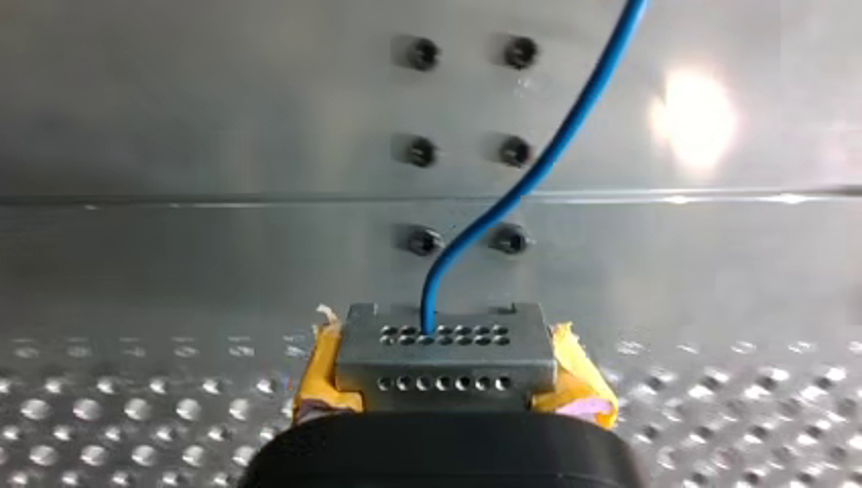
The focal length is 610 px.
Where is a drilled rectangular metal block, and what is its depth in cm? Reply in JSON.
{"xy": [476, 367], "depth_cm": 11.1}
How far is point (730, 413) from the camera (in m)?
0.22
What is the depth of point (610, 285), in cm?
21.2
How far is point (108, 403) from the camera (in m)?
0.23
